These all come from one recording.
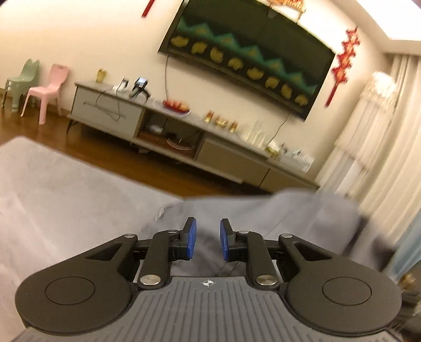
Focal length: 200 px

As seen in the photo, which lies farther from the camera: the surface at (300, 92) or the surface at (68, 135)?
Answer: The surface at (300, 92).
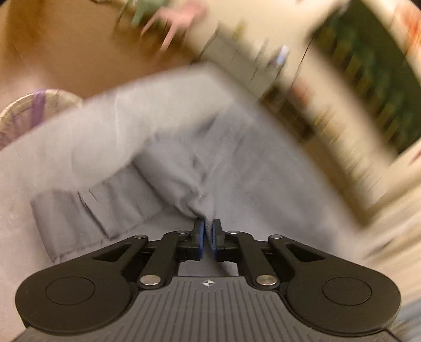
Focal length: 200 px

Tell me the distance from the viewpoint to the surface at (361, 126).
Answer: Roughly 1.44 m.
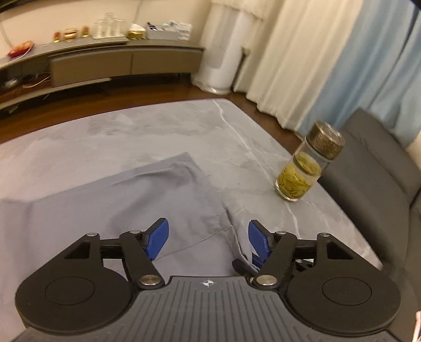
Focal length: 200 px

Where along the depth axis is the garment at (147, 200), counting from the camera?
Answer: Roughly 0.29 m.
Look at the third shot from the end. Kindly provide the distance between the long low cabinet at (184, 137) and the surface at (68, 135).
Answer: Roughly 1.04 m.
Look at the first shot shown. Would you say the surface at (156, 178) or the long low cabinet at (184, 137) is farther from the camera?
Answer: The long low cabinet at (184, 137).
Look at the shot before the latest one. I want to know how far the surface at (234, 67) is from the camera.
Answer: Roughly 1.42 m.
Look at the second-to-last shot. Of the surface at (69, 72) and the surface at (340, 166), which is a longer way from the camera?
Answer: The surface at (340, 166).
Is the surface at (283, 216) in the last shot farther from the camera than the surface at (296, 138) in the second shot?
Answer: No.
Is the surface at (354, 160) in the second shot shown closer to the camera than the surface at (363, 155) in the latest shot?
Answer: No.
